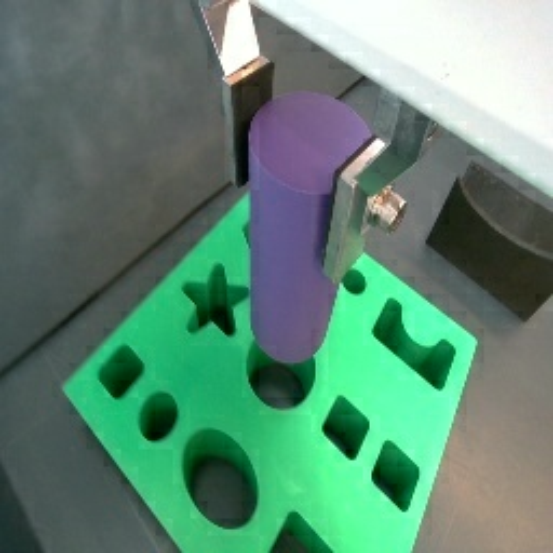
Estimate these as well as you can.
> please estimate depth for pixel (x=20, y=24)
28.5 centimetres
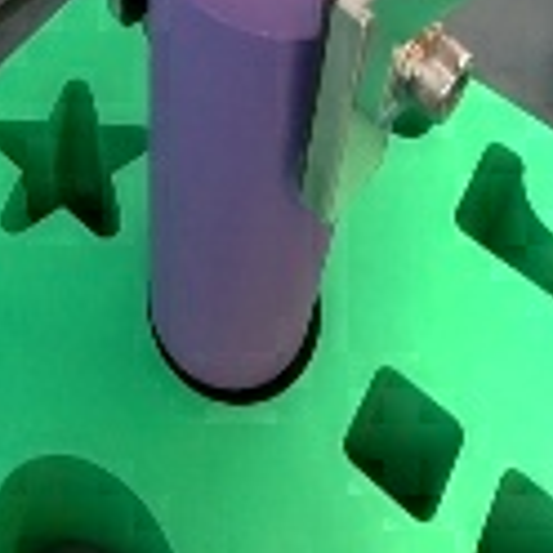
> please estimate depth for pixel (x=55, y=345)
19.8 centimetres
